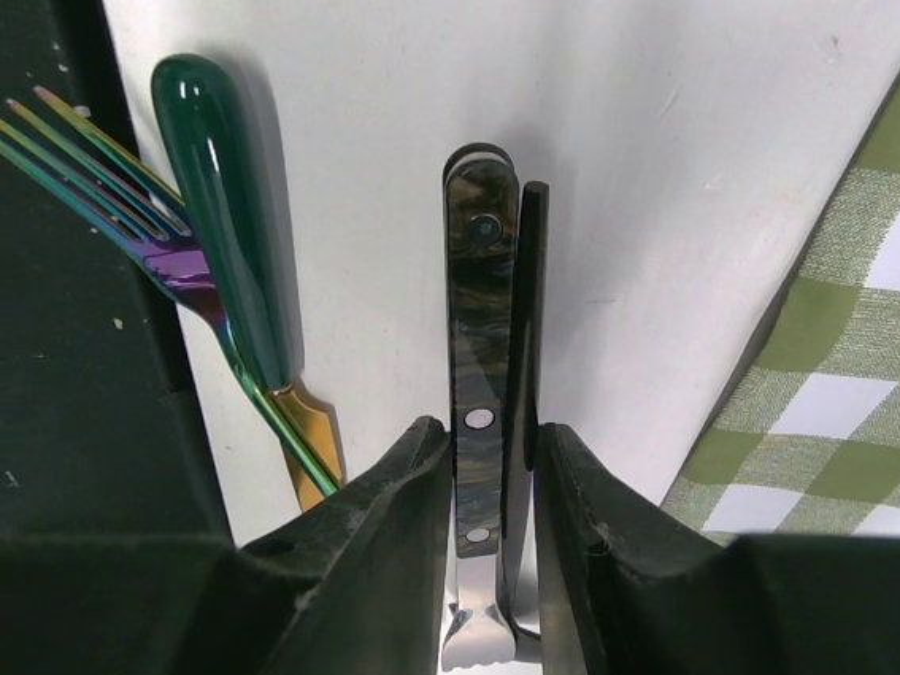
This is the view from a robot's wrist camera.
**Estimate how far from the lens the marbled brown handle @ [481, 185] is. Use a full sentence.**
The distance between the lens and the marbled brown handle @ [481, 185] is 9.9 cm.

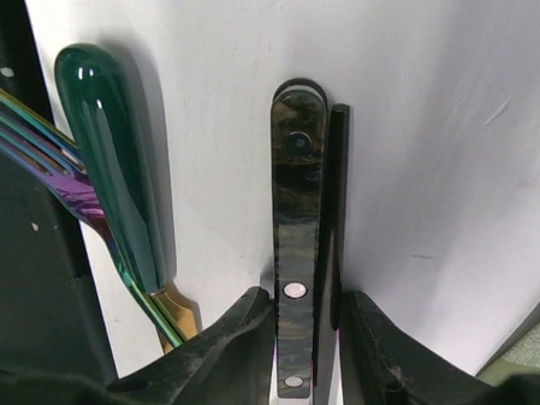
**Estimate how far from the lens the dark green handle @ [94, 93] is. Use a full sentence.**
The distance between the lens and the dark green handle @ [94, 93] is 9.8 cm.

